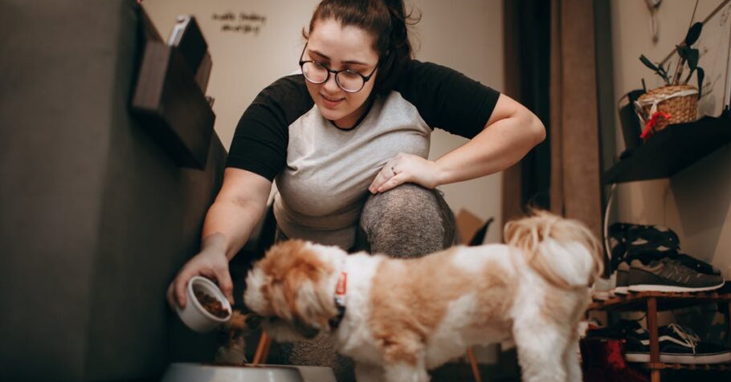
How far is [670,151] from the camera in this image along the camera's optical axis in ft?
7.51

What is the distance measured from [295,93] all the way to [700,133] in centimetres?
135

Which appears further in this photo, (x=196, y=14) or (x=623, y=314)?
(x=196, y=14)

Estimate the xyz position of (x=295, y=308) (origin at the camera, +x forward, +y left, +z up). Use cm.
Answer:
(109, 12, -20)

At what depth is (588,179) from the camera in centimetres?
310

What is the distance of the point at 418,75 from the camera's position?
1691mm

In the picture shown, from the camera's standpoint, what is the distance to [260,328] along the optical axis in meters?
1.35

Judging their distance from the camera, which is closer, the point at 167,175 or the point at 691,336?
the point at 167,175

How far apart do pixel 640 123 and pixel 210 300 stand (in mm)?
1973

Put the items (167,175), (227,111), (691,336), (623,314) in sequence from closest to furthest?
(167,175), (691,336), (623,314), (227,111)

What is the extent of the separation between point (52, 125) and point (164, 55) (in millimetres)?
215

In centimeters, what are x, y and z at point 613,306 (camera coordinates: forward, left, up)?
(235, -92, -43)

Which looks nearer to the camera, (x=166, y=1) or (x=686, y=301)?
(x=686, y=301)

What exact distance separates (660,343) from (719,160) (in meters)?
0.69

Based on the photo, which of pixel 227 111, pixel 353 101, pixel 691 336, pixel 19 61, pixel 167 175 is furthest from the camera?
pixel 227 111

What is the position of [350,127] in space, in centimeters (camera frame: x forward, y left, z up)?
(165, 4, 17)

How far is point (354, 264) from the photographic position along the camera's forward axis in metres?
1.14

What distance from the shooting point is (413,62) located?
171 cm

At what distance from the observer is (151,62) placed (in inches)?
42.7

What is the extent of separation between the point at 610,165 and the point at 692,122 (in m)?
1.23

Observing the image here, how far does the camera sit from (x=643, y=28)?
9.76ft

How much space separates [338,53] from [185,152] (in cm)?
44

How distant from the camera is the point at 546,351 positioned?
101 centimetres
